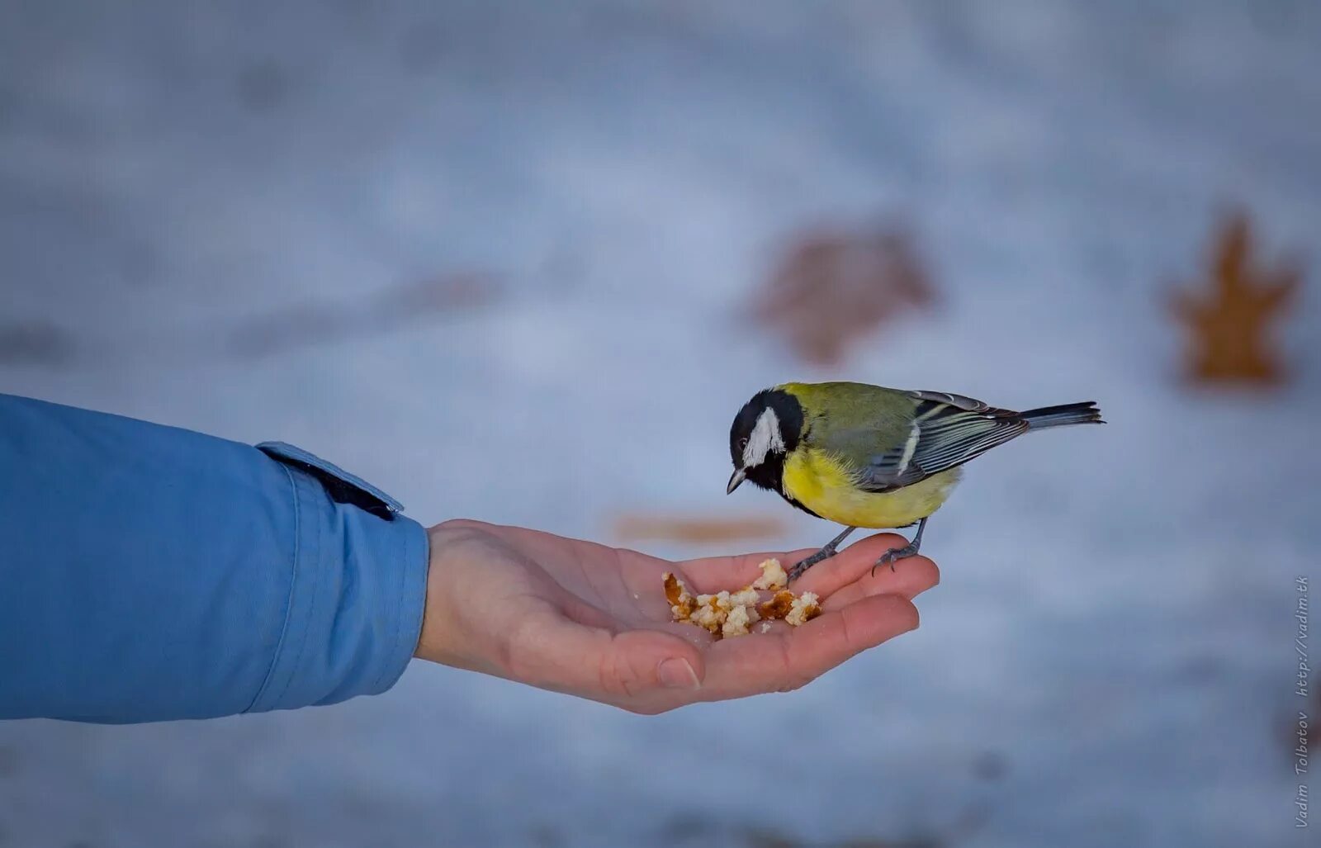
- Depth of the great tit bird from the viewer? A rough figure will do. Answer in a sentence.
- The camera is 662 mm from the great tit bird.
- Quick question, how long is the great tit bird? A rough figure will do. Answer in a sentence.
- I'd guess 128 mm.
